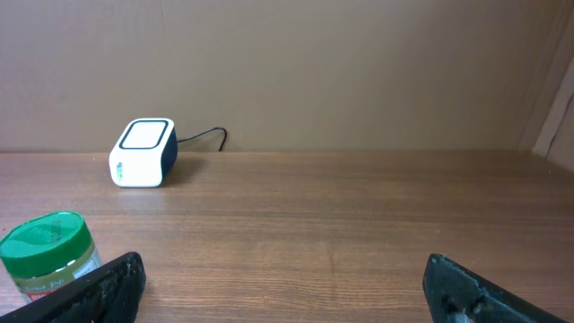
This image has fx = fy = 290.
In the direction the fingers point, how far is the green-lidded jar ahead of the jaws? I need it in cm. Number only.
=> 12.1
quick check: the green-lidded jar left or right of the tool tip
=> left
